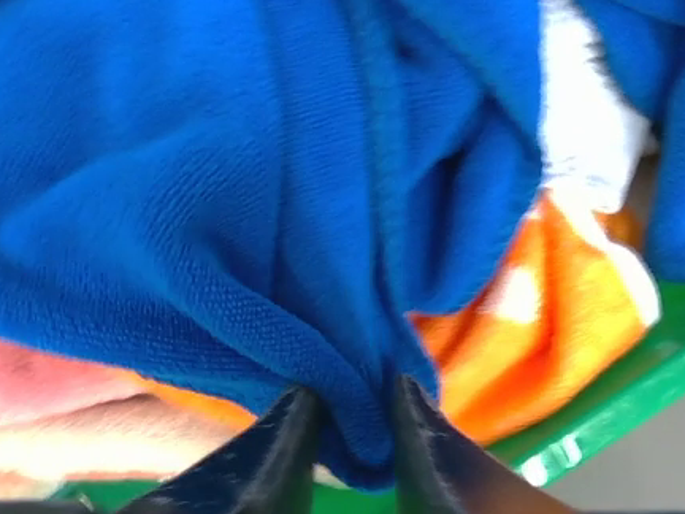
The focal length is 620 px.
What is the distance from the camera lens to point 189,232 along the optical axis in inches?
4.74

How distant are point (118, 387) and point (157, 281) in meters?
0.046

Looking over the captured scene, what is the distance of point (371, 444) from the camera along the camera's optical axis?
0.131 m

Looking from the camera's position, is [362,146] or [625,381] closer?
[362,146]

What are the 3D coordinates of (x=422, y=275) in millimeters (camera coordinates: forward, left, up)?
(146, -19, -4)

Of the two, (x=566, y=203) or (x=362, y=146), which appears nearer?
(x=362, y=146)

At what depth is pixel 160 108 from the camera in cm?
12.8

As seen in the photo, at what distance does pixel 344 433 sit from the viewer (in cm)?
13.1

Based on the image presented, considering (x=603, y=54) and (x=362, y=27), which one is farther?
(x=603, y=54)

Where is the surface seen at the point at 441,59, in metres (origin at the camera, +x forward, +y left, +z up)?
(0.139, -0.022, 0.043)

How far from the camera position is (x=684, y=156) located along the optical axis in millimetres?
164

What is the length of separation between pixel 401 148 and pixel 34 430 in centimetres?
11.3

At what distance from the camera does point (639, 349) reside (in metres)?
0.166

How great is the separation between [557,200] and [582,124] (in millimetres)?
21

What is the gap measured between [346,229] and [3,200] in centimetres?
6.7

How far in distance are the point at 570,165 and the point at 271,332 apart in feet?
0.302

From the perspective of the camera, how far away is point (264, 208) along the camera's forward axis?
0.128 m

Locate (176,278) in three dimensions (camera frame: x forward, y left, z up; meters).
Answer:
(0.118, 0.031, -0.004)

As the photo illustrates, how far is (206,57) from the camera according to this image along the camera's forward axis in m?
0.128

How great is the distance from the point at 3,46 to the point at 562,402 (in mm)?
154

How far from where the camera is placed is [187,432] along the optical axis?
158mm
